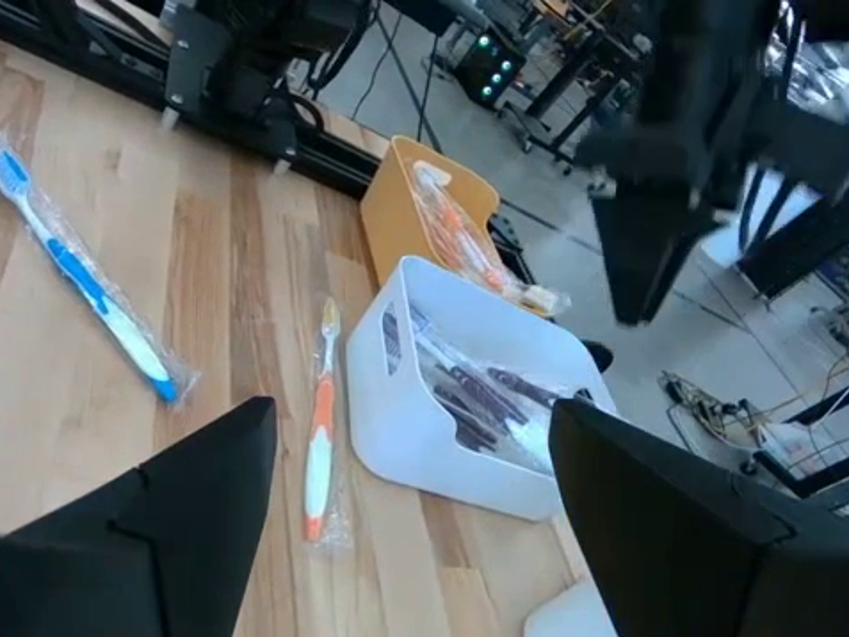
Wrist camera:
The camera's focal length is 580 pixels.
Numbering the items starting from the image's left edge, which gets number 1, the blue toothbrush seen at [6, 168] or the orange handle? the blue toothbrush
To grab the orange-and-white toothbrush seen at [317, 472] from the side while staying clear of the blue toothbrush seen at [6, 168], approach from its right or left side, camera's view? right
